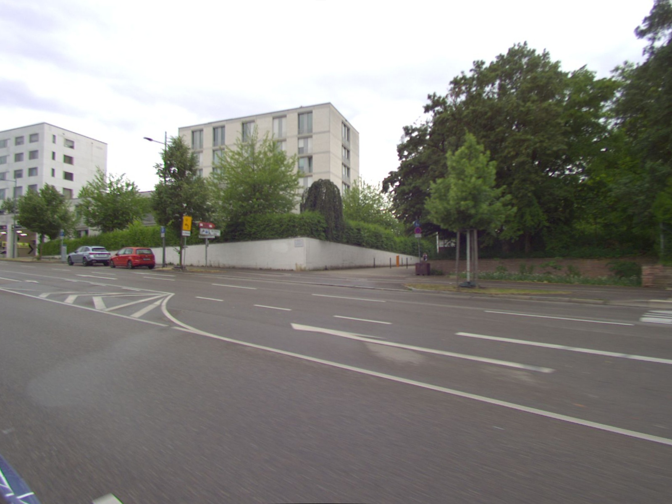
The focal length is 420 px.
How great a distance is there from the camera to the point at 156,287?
1790cm

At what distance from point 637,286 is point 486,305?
404 inches

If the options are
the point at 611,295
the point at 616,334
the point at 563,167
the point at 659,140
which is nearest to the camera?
the point at 616,334

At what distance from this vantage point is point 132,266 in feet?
96.0

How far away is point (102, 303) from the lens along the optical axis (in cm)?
1237

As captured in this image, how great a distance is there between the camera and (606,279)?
62.1 ft

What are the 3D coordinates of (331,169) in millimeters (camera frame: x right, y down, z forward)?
(-883, -13877, 72627)

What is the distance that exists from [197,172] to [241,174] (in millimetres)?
5343

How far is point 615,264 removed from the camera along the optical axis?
21.1 m

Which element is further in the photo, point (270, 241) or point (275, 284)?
point (270, 241)

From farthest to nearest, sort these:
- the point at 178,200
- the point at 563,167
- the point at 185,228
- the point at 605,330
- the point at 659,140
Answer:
the point at 178,200
the point at 185,228
the point at 563,167
the point at 659,140
the point at 605,330

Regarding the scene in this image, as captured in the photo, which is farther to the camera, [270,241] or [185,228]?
[270,241]

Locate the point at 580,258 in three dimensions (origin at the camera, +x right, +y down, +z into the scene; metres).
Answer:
(13.08, 0.33, 22.91)

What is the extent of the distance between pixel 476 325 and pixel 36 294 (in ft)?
48.8

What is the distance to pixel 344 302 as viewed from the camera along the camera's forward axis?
12.9 m

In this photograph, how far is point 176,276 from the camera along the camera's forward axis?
25.9 meters

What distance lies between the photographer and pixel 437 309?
11.5 meters

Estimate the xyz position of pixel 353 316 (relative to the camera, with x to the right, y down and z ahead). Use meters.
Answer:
(0.42, 1.51, 10.22)

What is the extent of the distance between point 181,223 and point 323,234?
10306mm

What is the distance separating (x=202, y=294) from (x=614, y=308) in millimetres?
12980

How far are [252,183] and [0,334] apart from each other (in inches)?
1114

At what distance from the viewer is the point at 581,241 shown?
24615mm

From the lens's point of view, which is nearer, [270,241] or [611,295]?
[611,295]
